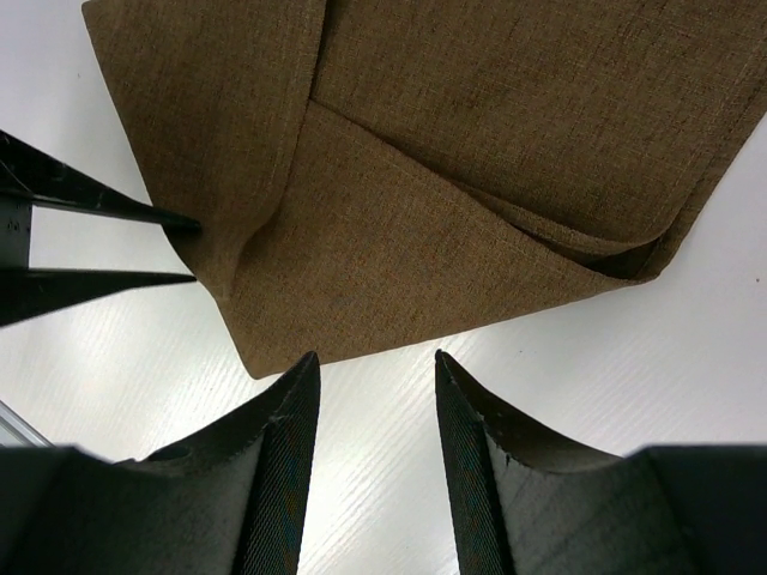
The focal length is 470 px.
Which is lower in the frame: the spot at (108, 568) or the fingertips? The spot at (108, 568)
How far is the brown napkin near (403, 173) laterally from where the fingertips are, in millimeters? 14 millimeters to the right
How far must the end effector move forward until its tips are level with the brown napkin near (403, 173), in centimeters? Roughly 12 centimeters
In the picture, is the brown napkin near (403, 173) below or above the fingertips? Above
